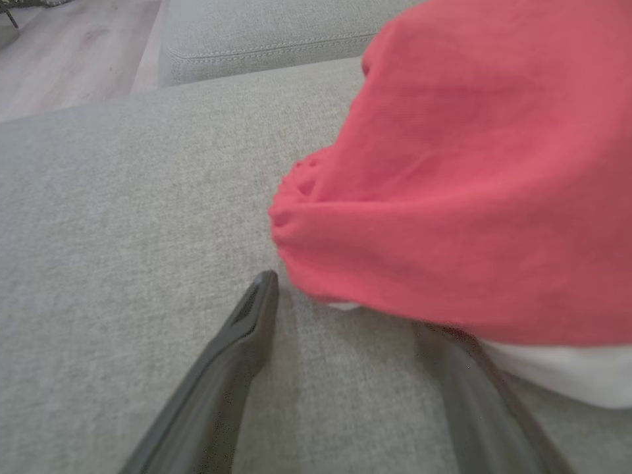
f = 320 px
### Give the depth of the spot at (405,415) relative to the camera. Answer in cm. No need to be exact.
Around 8 cm.

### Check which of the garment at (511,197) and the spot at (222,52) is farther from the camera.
The spot at (222,52) lies farther out.

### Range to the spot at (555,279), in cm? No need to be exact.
About 6 cm.

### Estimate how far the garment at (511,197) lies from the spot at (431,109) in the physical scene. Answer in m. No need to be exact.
Around 0.03 m, point to point.

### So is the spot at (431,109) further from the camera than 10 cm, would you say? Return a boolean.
False

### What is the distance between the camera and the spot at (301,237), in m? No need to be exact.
The camera is 0.08 m from the spot at (301,237).

